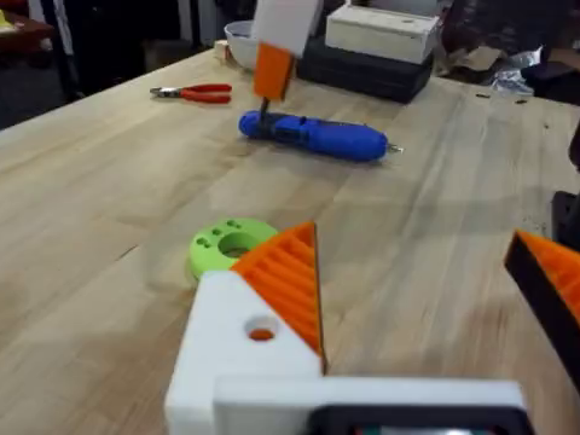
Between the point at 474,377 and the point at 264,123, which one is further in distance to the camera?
the point at 264,123

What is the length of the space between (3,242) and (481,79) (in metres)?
1.194

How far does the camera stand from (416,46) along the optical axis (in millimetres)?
754

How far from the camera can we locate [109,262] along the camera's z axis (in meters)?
0.406

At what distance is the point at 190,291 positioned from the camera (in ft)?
1.252

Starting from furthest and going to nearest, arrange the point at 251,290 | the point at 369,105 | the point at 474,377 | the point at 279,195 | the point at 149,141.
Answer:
the point at 369,105 → the point at 149,141 → the point at 279,195 → the point at 474,377 → the point at 251,290

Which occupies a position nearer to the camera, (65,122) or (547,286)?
(547,286)

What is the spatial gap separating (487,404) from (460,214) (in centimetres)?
43.3

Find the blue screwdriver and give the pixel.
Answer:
[314, 133]

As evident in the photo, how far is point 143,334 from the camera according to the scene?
0.344m

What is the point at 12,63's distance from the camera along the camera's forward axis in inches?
130.23

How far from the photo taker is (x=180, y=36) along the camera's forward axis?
2.466 m

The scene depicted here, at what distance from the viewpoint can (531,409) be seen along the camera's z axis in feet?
0.999

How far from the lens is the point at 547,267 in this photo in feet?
0.547

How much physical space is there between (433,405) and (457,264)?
35.7 cm

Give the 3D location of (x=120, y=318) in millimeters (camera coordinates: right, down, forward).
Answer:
(-134, 80, 355)

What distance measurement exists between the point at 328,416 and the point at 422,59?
2.533 ft

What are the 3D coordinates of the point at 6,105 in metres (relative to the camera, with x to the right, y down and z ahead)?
(-1.681, -0.664, 2.707)
